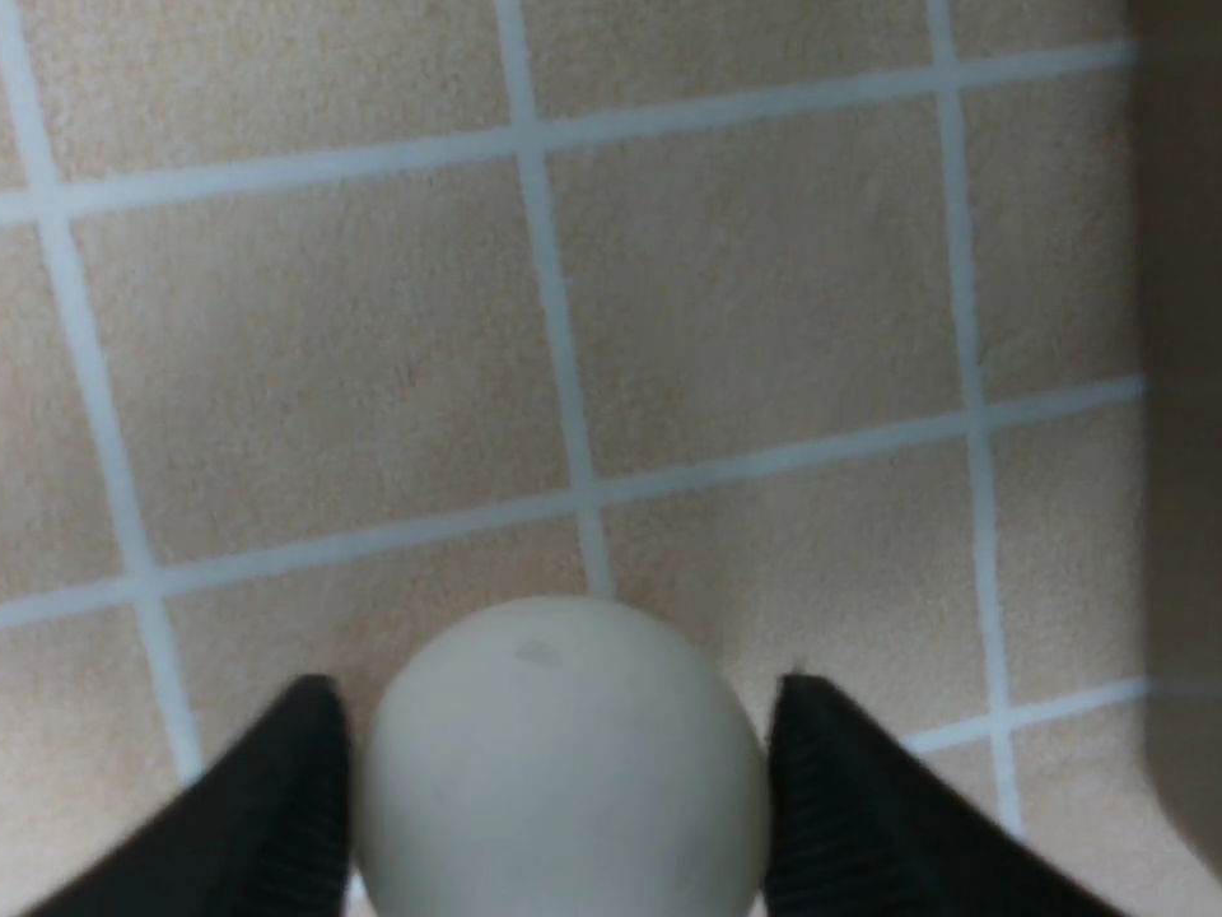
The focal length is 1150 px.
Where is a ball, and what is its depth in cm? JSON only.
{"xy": [563, 791], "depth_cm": 9.7}
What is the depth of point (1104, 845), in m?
0.151
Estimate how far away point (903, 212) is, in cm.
13.1
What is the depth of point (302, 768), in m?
0.095
